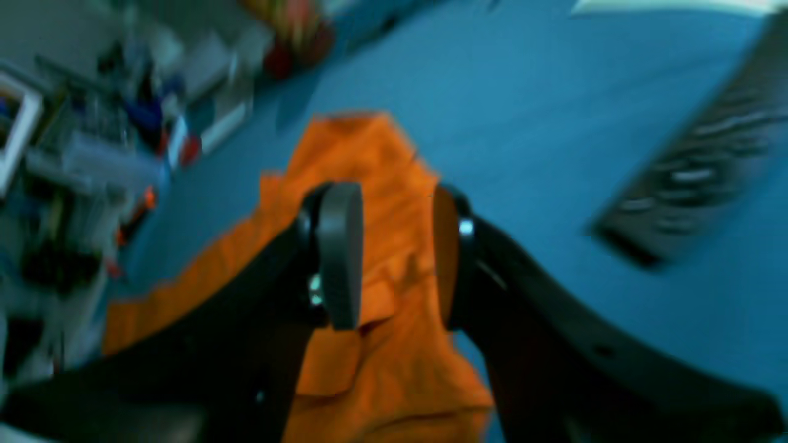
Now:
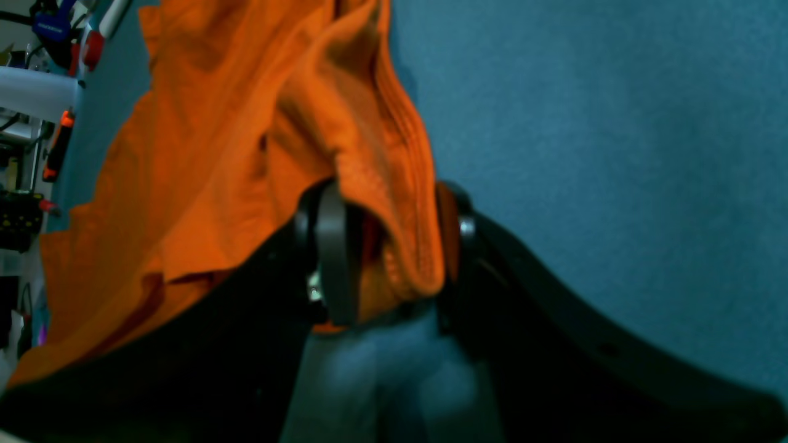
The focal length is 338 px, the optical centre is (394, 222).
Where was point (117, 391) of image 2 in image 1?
on the gripper
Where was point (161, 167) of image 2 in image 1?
hidden
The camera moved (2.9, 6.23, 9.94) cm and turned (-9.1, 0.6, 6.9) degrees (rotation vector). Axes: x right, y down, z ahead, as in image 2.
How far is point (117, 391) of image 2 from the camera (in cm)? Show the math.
Same point in image 1: it moves with the camera, so can't triangulate
Estimated depth ≈ 4.4 cm
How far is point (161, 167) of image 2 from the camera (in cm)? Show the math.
Same point in image 1: hidden, so can't triangulate
Estimated depth ≈ 23.5 cm
